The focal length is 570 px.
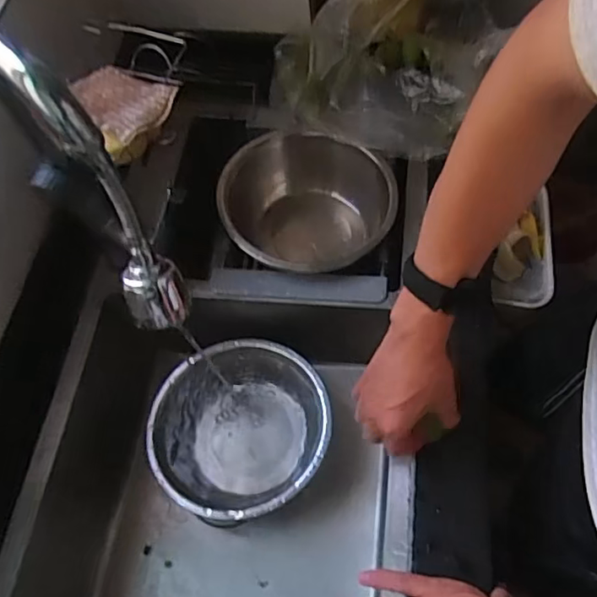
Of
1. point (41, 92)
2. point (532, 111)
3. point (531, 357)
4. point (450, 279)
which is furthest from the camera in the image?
point (531, 357)

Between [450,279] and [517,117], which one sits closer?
[517,117]

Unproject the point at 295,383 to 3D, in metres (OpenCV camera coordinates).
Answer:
(0.000, 0.120, 0.795)

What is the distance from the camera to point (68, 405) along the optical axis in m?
0.770

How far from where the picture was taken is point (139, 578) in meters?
0.771

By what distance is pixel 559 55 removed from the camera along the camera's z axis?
33.6cm

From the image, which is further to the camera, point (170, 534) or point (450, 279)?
point (170, 534)

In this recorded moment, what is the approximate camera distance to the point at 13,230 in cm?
74.9

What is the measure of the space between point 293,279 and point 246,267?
0.221ft

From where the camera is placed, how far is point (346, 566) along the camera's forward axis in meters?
0.749

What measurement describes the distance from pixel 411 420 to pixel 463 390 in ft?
0.942

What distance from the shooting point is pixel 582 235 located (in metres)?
1.293

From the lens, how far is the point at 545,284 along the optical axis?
0.777m

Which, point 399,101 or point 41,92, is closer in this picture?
point 41,92

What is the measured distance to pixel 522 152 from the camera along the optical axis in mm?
377

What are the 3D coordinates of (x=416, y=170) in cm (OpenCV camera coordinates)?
(18.5, -19.3, 85.3)

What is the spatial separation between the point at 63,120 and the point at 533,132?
1.015 ft

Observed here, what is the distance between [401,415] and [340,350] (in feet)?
1.062

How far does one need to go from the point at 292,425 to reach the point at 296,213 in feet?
1.058

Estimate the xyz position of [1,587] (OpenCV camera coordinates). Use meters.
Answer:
(-0.308, 0.308, 0.644)

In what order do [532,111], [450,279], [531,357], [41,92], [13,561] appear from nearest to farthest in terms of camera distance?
[532,111], [41,92], [450,279], [13,561], [531,357]

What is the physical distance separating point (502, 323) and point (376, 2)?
0.439m

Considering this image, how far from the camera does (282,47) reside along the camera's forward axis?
84.6 cm
